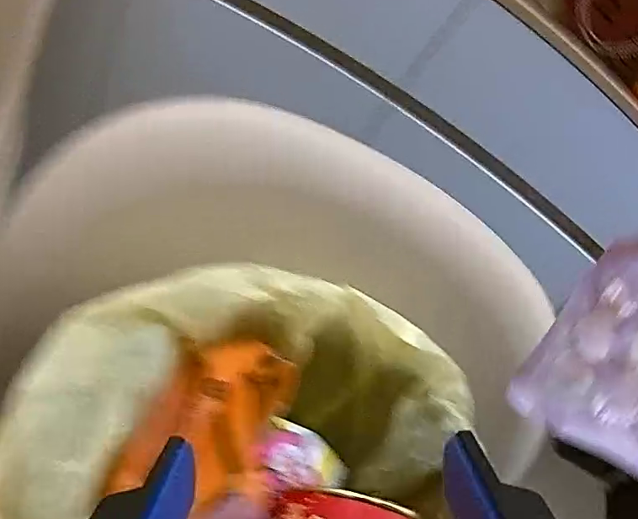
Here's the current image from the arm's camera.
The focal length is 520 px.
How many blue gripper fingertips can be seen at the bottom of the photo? There are two blue gripper fingertips.
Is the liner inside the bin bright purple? No, the liner is a pale yellow-green.
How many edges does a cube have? Twelve edges
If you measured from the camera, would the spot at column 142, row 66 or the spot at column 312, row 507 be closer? the spot at column 312, row 507
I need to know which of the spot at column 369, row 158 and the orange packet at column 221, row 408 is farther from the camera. the spot at column 369, row 158
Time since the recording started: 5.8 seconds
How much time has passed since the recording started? 5.8 seconds have passed since the recording started.
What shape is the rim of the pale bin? The bin's rim is rounded and curved.
